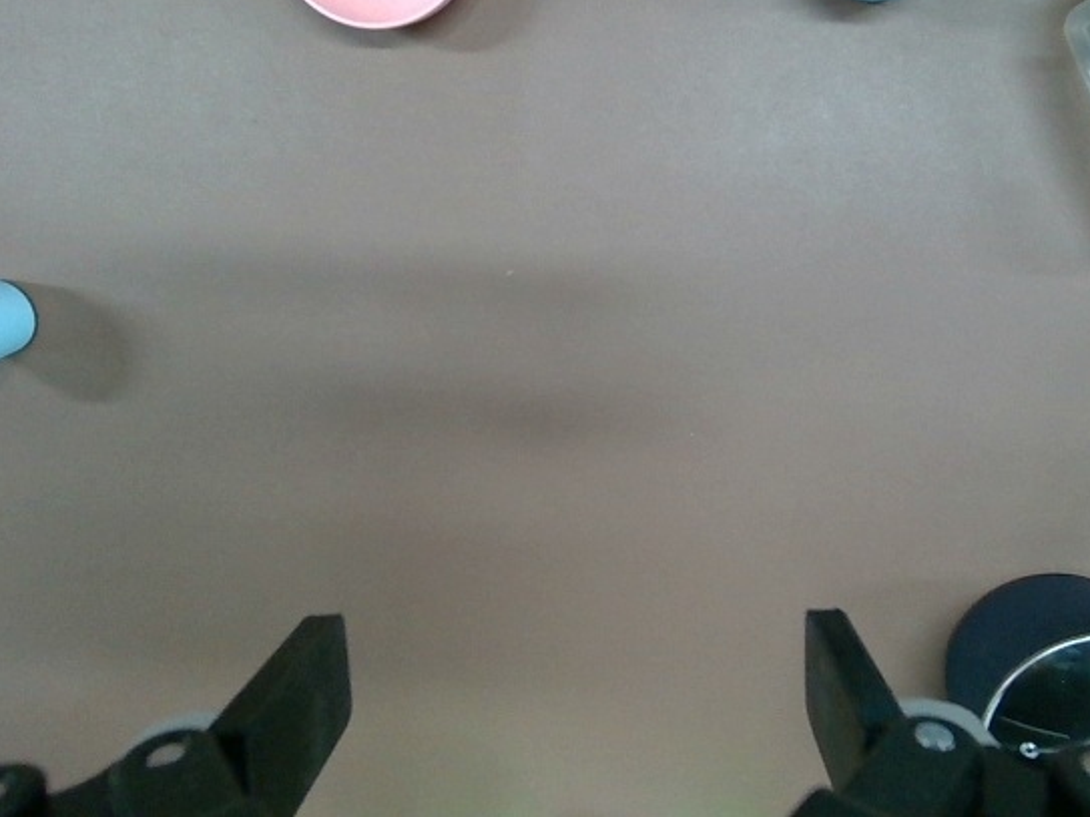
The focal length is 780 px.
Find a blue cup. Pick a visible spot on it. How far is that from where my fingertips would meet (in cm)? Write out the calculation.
Where the fingertips would meet: at (580, 621), depth ≈ 16.4 cm
Blue cup: at (9, 310), depth ≈ 55.5 cm
Forward = object depth - fingertip depth = 55.5 - 16.4 = 39.1 cm
Right of the fingertips ≈ -43.8 cm
Down from the fingertips ≈ -8.0 cm
Straight-line distance = √(forward² + right² + down²) = √(39.1² + (-43.8)² + (-8.0)²) = 59.3 cm
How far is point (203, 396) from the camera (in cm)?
59.4
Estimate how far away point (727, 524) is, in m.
0.591
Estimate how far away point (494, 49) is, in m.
0.530
